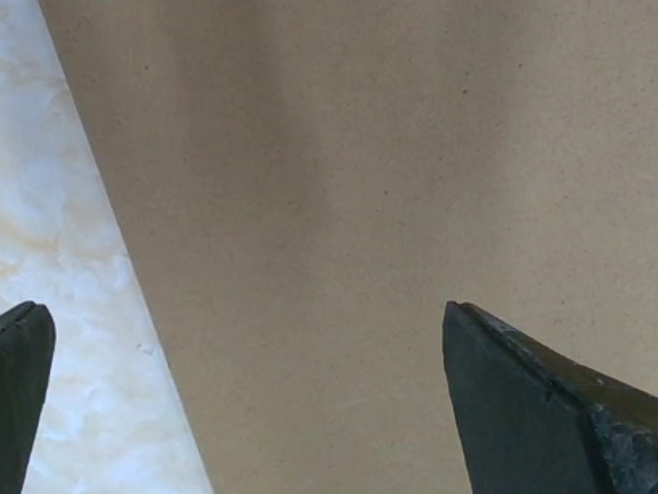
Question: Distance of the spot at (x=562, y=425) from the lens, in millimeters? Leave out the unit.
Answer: 97

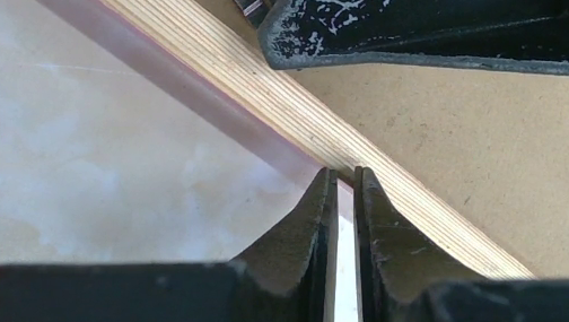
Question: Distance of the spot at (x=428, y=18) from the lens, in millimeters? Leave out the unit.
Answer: 106

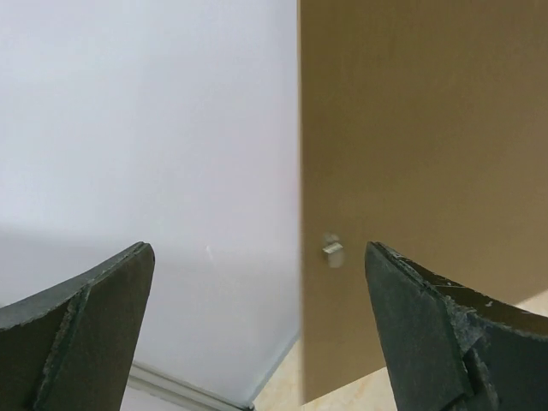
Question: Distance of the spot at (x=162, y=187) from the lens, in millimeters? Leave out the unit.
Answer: 616

